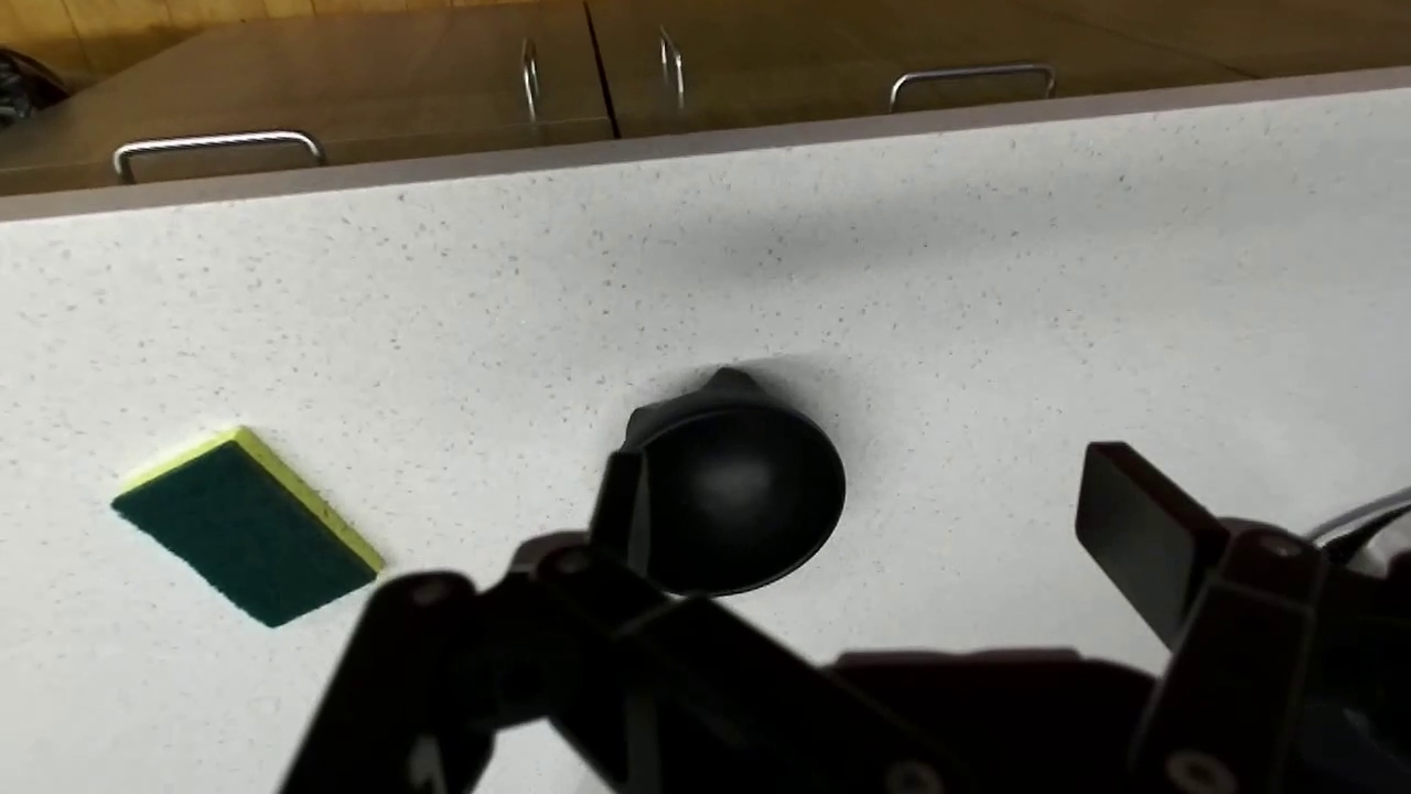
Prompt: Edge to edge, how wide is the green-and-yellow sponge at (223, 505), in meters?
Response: Around 0.074 m across.

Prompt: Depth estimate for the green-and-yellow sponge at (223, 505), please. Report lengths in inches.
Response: Looks like 16.0 in.

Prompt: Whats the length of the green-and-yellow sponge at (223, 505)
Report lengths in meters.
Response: Best guess, 0.109 m.

